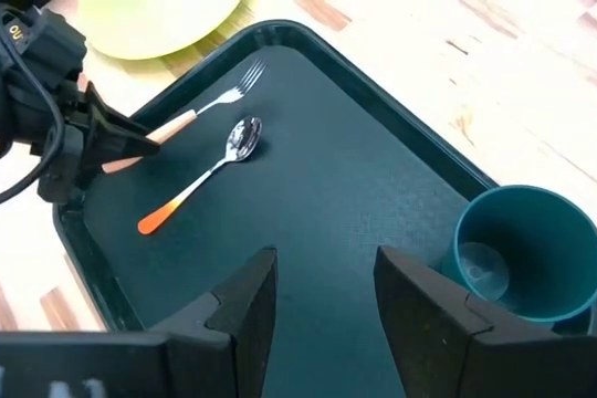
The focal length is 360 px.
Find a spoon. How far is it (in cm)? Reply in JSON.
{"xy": [242, 138], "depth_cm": 39.7}
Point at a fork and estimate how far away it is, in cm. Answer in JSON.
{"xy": [159, 136], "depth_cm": 36.6}
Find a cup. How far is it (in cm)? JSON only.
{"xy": [525, 255], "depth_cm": 28.6}
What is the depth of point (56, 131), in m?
0.266
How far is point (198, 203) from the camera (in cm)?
38.4
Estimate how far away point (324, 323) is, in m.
0.322
